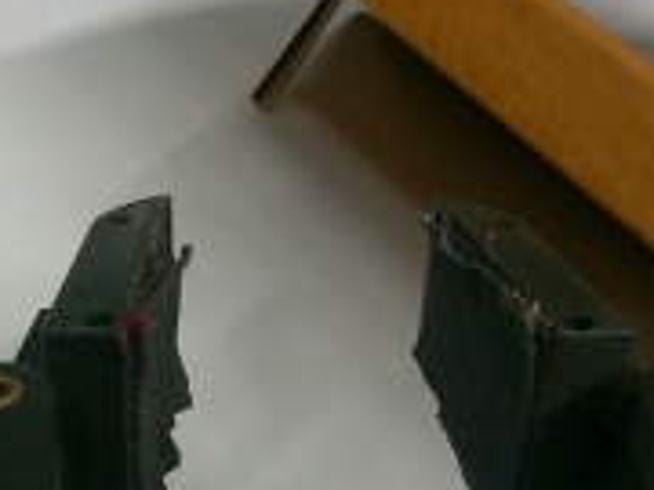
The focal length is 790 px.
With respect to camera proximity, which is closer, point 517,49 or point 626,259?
point 517,49

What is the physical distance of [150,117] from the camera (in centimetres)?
20.9

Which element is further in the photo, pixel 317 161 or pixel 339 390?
pixel 317 161

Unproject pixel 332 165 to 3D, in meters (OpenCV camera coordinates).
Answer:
(0.001, -0.022, 0.220)

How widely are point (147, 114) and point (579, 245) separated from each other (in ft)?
0.415

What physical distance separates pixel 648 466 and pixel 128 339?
0.156 ft

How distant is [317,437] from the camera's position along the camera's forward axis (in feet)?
0.544

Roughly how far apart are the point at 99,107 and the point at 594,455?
0.163 meters

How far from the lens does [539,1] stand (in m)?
0.146

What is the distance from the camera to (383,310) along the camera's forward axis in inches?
7.62

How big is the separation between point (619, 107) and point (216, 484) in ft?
0.331

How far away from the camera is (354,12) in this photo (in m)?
0.273

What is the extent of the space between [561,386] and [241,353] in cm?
10.3

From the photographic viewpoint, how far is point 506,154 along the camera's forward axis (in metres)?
0.248

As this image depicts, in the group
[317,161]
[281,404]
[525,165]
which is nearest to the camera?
[281,404]

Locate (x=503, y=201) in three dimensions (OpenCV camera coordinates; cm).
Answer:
(5.0, -1.3, 23.4)

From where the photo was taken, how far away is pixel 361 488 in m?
0.162

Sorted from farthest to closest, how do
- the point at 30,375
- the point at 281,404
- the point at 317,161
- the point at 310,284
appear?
1. the point at 317,161
2. the point at 310,284
3. the point at 281,404
4. the point at 30,375

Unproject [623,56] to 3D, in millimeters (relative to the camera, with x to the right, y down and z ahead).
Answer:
(51, -33, 143)

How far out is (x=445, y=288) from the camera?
4.00 inches

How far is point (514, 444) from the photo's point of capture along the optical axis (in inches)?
3.26

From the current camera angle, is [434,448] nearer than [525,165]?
Yes
